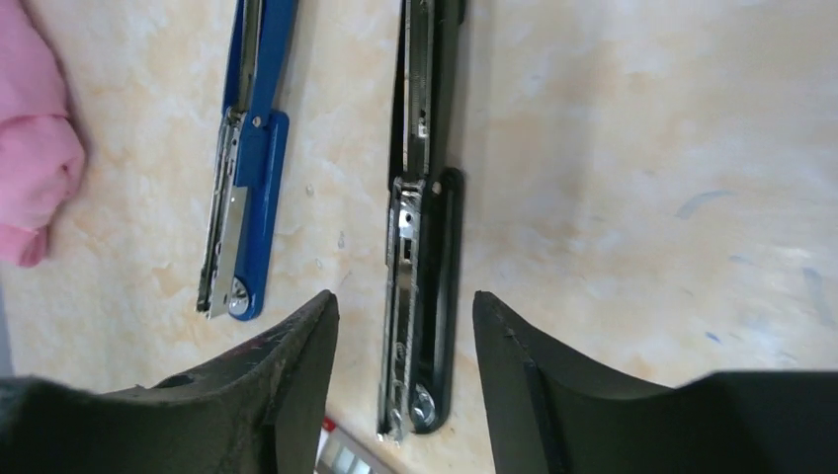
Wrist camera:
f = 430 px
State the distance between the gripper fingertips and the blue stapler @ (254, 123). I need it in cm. Approx. 16.3 centimetres.
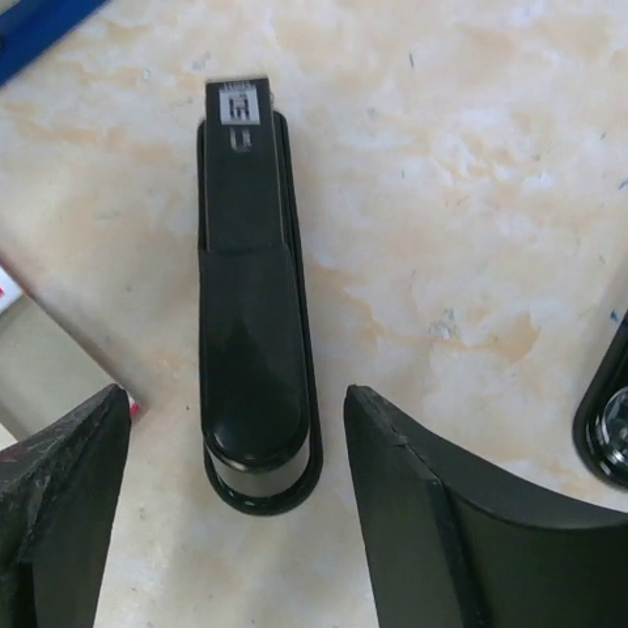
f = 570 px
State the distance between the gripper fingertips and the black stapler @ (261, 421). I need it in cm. Approx. 1.3 centimetres.
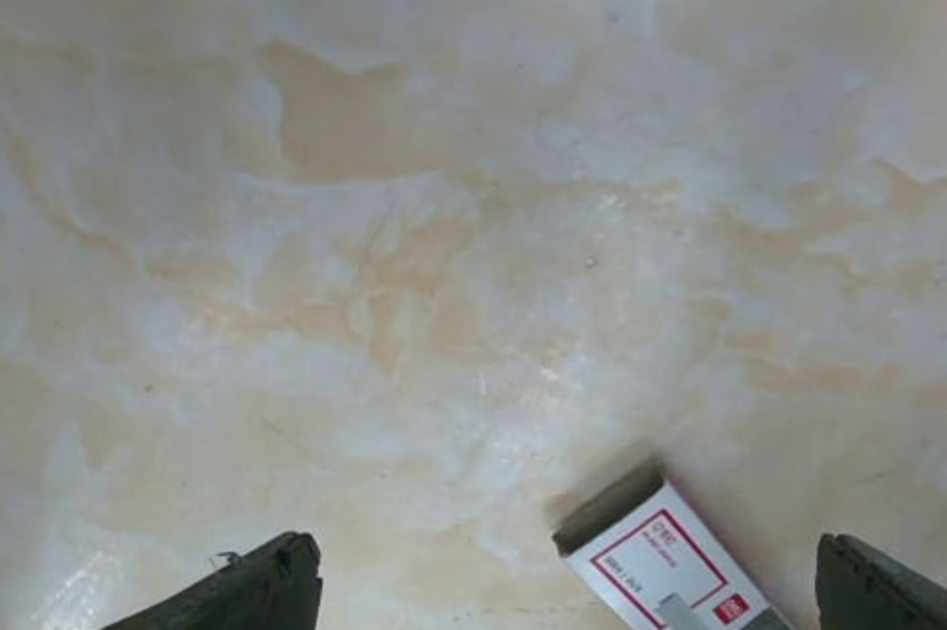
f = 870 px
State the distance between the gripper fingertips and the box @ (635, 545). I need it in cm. Approx. 10.4 centimetres.
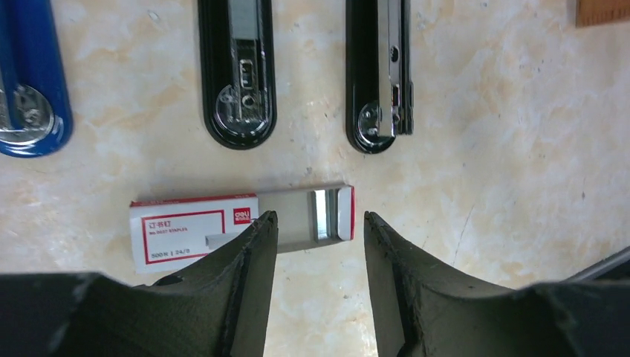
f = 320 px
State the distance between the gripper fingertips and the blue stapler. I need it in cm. Approx. 14.2 centimetres.
